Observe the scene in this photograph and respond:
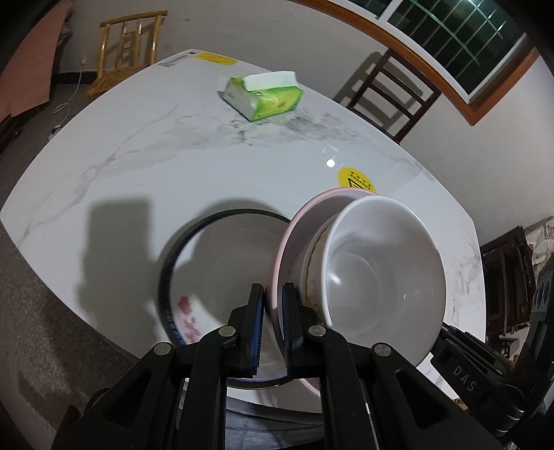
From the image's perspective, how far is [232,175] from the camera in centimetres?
29.7

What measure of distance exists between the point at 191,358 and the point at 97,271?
21.4 centimetres

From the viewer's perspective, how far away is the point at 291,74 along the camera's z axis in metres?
0.347

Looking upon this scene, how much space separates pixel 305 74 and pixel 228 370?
1.234m

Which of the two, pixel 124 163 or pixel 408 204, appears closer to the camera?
pixel 124 163

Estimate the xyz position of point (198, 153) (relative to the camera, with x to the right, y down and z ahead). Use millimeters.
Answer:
(-117, -124, 292)

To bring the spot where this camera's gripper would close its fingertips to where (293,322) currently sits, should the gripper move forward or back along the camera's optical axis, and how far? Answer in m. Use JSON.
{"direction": "back", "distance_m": 0.050}

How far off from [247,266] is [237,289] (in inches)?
1.12

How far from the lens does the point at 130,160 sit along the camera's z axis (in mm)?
250

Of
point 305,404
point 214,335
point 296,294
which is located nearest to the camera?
point 214,335

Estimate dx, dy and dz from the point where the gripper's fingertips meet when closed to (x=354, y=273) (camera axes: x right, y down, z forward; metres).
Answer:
(0.062, -0.005, 0.029)

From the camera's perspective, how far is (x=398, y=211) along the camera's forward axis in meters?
0.133

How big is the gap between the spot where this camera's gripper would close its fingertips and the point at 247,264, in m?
0.105

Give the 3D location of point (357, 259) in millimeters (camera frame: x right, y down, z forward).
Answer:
(65, 19, 161)

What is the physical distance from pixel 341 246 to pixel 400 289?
6.5 cm

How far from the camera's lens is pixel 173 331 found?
0.163 metres

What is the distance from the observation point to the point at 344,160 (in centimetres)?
40.4

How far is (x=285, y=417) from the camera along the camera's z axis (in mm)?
207

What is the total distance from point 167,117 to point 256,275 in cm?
31.8

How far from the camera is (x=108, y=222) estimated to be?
20.9 cm

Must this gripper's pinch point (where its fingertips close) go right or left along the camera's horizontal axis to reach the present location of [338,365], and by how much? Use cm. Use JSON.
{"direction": "right", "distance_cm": 2.0}

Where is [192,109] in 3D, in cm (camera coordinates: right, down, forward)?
(-15.8, -23.7, 32.9)

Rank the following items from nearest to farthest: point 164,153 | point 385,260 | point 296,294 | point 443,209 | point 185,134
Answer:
point 296,294 → point 385,260 → point 164,153 → point 185,134 → point 443,209

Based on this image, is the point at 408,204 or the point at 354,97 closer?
the point at 408,204

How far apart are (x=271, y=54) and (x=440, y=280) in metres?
1.207

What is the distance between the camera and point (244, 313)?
9.0 centimetres

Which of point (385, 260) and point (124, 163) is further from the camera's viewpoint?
point (124, 163)
